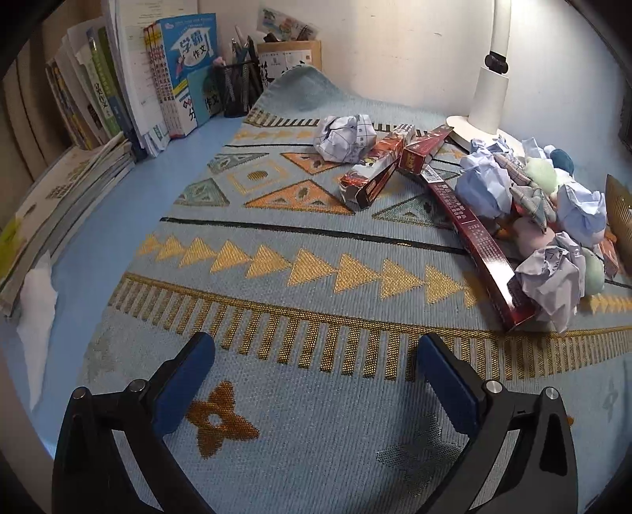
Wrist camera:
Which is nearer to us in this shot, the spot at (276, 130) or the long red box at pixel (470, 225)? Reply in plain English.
The long red box at pixel (470, 225), by the look of it.
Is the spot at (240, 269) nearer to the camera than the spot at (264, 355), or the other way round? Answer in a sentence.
Pretty sure it's the spot at (264, 355).
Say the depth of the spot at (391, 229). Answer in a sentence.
Its depth is about 16.0 centimeters.
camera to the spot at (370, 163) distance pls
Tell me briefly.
Estimated at 18.0 centimeters.
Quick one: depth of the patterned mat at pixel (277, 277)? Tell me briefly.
Estimated at 14.1 centimeters.
